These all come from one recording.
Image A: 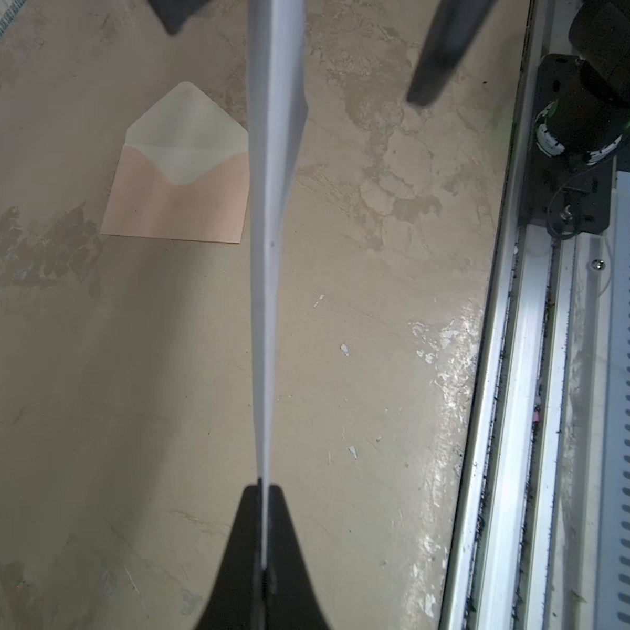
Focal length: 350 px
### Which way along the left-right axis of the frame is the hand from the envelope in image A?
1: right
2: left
1

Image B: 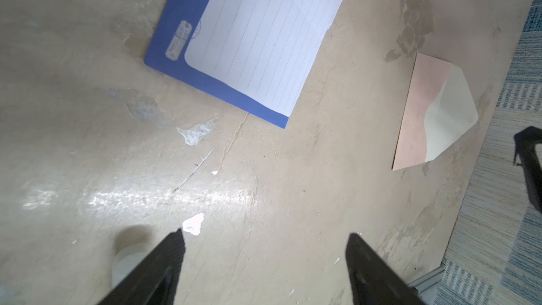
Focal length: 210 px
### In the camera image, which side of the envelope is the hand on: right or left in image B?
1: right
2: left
2

